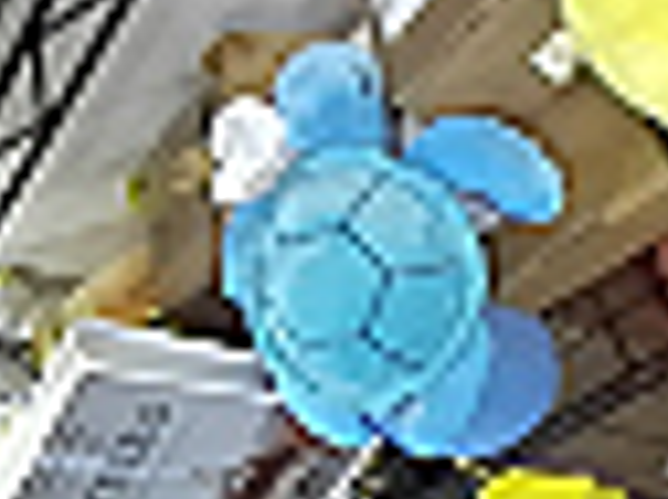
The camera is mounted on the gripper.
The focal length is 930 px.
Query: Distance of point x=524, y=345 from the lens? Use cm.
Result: Close to 59.4 cm.
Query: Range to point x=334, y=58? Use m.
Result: 0.568 m.
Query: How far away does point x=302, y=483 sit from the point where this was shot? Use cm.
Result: I'd say 71.7 cm.
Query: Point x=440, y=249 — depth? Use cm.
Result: 53.9 cm, roughly.
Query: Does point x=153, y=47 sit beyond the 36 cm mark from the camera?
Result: Yes
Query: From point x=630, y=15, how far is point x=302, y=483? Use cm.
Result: Roughly 44.2 cm in a straight line.
